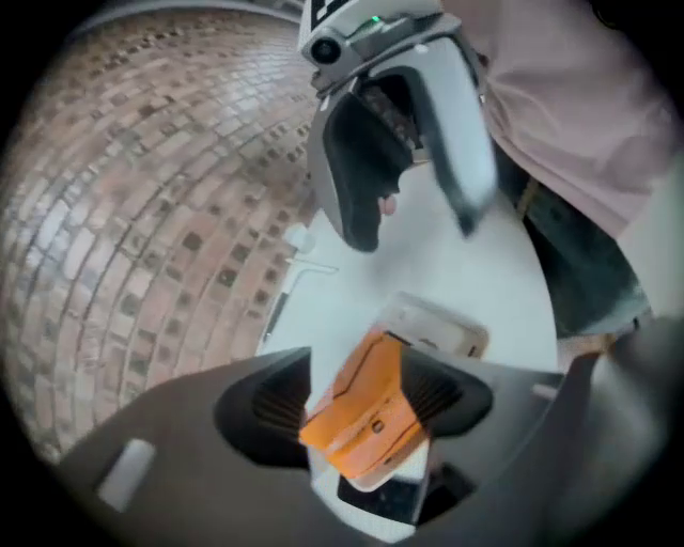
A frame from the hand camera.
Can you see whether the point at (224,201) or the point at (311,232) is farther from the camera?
The point at (311,232).
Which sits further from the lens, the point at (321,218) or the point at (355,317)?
The point at (321,218).
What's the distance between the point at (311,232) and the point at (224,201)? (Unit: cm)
~29.3 centimetres.
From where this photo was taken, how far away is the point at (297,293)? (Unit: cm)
~41.0 centimetres.
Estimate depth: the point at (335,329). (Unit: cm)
~29.2 centimetres.
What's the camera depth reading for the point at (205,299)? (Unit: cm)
~31.8 centimetres.
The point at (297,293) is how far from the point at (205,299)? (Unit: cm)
~23.6 centimetres.
